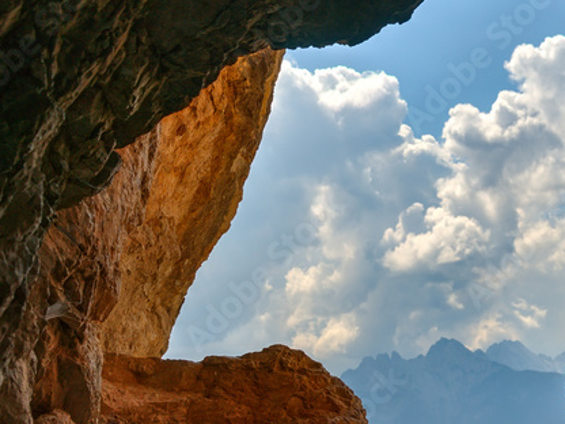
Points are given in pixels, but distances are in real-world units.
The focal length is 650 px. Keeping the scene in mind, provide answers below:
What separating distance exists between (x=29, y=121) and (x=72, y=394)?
4367 millimetres

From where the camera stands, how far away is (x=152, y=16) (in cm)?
661

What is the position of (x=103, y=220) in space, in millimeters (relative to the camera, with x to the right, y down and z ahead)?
(-2267, 162, 9075)

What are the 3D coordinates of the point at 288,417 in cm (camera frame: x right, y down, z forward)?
(14, 364, 1127)

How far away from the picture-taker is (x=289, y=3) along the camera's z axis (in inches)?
268

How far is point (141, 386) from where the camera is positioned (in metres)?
11.7

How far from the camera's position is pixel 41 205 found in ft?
19.6

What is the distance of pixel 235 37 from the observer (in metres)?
6.92

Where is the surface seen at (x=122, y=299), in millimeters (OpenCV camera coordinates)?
(-3115, 1830, 13723)

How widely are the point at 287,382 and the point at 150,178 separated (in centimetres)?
423

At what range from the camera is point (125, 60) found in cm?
654

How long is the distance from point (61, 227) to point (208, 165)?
6.89 metres

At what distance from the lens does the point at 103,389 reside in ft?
36.6

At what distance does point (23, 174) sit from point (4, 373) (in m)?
1.87

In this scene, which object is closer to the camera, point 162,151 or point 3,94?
point 3,94

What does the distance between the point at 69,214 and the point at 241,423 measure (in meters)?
4.94

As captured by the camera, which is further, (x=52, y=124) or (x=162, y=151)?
(x=162, y=151)

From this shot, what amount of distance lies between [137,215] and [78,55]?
4.95 metres

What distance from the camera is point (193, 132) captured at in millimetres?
13924

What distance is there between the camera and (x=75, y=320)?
27.5 feet
